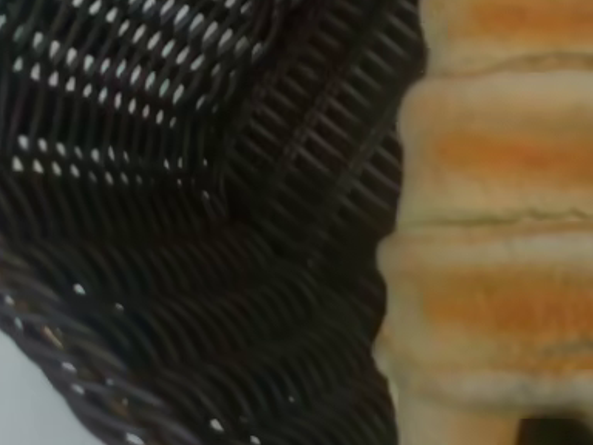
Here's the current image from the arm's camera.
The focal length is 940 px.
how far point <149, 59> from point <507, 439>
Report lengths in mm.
Around 207 mm.
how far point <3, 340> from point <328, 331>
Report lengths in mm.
Around 124 mm.
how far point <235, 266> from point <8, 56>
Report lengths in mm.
Around 87 mm.
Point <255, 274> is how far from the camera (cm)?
The depth is 28.0 cm.
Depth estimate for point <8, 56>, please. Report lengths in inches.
About 9.6 in.
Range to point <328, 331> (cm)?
About 27.2 cm from the camera.
